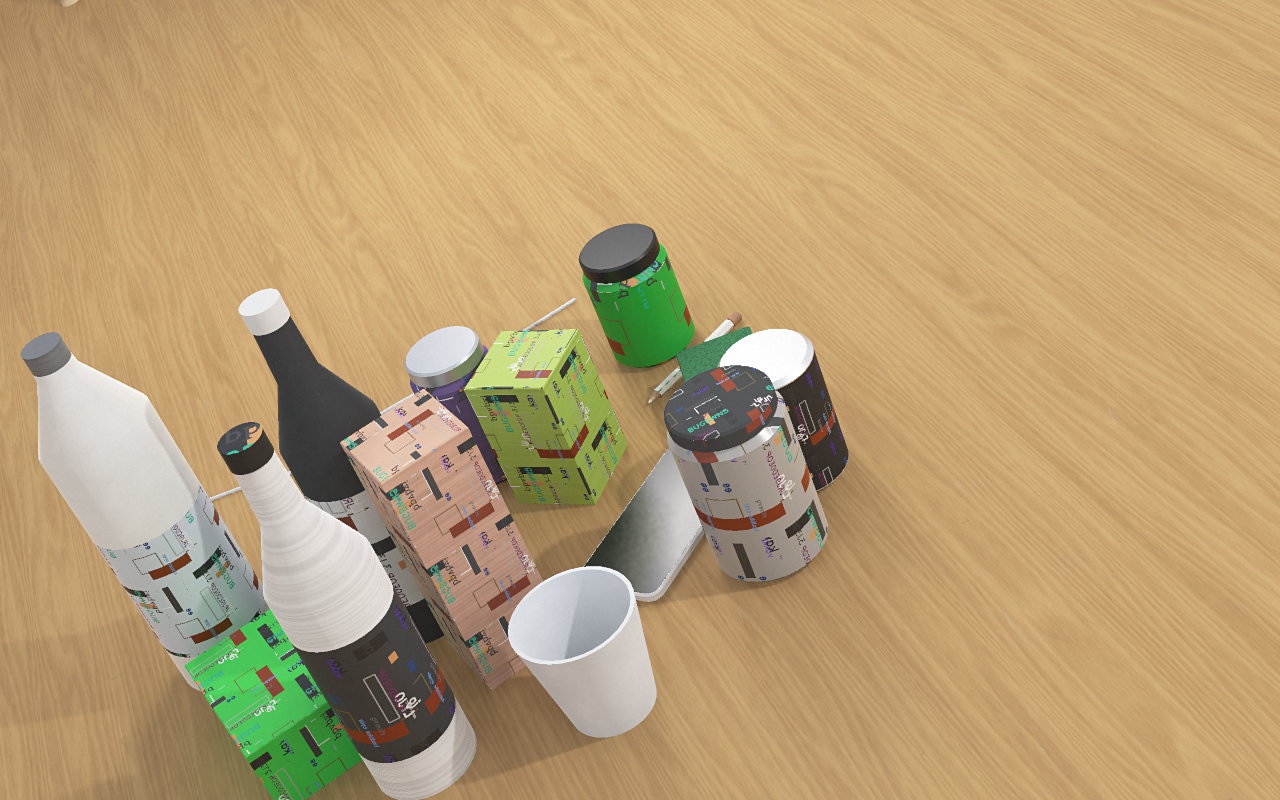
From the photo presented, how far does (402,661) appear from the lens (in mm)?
1238

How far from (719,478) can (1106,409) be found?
0.999 ft

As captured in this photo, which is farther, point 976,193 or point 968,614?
point 976,193

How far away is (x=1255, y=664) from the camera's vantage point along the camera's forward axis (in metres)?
1.15

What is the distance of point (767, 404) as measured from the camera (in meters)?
1.28

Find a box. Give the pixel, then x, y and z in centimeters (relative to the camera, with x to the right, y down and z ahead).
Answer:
(274,710), at (-25.6, 21.7, 132.0)

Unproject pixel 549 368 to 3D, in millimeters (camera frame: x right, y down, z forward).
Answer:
(-69, -24, 1433)

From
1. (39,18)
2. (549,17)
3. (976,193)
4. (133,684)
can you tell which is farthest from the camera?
(39,18)

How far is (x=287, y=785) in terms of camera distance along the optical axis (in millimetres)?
1318

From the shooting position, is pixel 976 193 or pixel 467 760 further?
pixel 976 193

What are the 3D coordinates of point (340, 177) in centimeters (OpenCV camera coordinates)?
(-33.2, -24.6, 208.7)

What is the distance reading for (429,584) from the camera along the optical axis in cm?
131.6

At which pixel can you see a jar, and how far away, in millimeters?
(745,473), 1286 millimeters

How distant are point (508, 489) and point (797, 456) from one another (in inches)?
12.37

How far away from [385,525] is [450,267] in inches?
22.06

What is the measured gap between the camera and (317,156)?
214.8cm

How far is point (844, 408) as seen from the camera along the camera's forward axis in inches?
58.25

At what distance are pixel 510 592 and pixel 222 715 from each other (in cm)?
22.2

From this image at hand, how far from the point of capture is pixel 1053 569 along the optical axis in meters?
1.27
